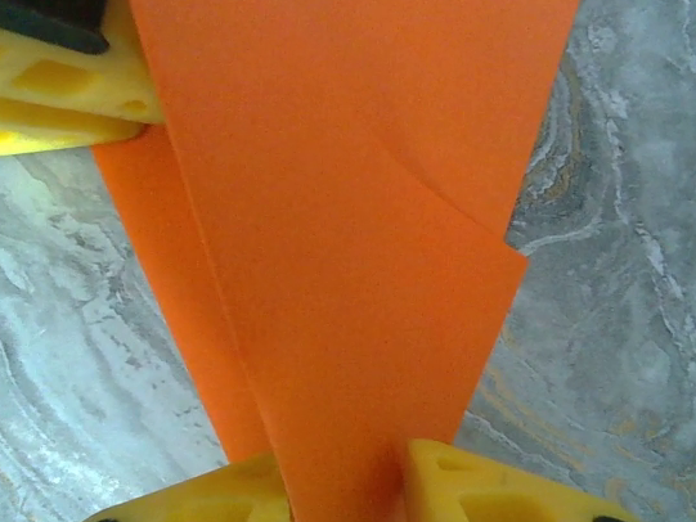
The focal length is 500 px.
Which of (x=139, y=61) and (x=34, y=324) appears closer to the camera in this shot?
(x=139, y=61)

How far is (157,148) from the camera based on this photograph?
0.105m

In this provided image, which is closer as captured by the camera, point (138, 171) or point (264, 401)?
point (264, 401)

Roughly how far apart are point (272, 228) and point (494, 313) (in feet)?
0.159

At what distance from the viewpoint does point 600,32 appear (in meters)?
0.112

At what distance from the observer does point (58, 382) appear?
0.102 m

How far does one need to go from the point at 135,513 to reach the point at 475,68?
99mm

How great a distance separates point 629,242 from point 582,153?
0.071ft

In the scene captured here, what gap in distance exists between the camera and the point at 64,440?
10.0cm

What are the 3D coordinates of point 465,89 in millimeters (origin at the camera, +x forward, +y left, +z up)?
(104, -24, 35)

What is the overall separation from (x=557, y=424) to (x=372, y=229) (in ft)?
0.182

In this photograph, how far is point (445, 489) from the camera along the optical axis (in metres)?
0.070

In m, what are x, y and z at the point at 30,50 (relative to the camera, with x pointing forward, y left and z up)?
(0.062, 0.039, 0.026)

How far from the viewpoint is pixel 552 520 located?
0.204 ft

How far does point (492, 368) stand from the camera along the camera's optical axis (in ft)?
0.337

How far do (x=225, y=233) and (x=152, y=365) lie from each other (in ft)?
0.121

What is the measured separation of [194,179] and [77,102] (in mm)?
21

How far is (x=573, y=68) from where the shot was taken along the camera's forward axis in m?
0.111

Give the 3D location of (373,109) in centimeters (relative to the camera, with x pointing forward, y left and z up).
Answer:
(9.9, -0.5, 2.9)

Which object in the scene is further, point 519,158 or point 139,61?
point 519,158

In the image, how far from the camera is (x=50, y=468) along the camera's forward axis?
100mm
